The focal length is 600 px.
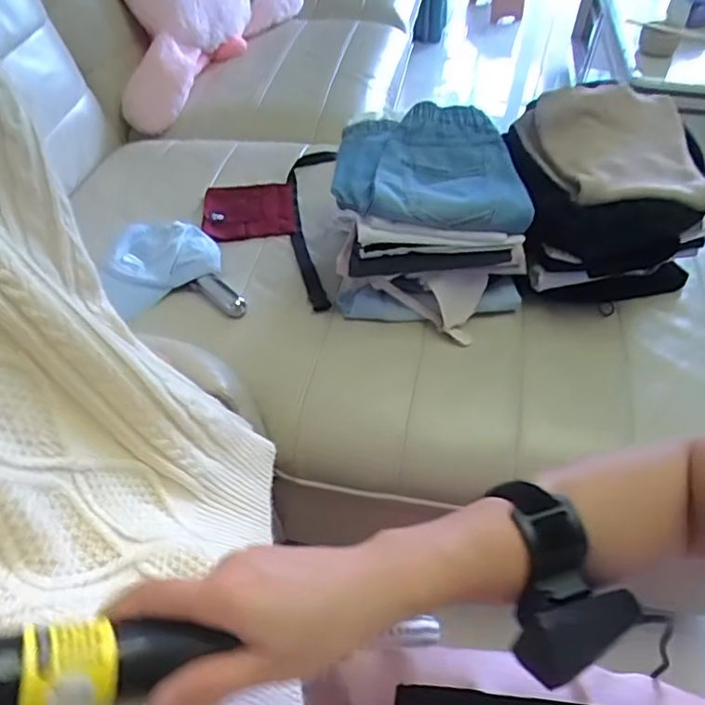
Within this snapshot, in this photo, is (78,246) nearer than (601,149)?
Yes

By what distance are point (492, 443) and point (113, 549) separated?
0.568 meters

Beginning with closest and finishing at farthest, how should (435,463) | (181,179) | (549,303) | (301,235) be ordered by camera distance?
(435,463) < (549,303) < (301,235) < (181,179)

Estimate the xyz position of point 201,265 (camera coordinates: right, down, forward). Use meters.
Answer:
(-0.258, -0.148, 1.016)

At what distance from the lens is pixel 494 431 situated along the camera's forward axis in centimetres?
84.4

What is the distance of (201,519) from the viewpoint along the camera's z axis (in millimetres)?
490

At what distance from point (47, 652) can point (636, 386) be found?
77.0 cm

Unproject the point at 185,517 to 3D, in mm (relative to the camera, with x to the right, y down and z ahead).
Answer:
(-134, 132, 477)

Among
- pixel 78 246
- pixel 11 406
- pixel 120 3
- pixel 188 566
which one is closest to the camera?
pixel 11 406

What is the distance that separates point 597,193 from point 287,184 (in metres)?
0.615

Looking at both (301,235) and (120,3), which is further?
(120,3)

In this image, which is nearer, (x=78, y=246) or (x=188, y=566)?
(x=188, y=566)

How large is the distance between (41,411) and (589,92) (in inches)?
33.48

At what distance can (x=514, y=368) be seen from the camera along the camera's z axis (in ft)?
2.841

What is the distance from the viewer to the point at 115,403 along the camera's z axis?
437mm

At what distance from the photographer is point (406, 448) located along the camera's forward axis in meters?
0.861

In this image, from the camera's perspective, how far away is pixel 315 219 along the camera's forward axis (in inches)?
44.71

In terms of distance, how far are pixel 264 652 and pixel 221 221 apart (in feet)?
3.245

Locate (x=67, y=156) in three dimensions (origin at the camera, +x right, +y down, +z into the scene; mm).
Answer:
(-624, -428, 1303)

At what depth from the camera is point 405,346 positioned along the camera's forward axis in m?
0.920

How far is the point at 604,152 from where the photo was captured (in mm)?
921

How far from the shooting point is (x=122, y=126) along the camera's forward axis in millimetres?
1477

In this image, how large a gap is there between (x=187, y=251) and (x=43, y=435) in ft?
2.228
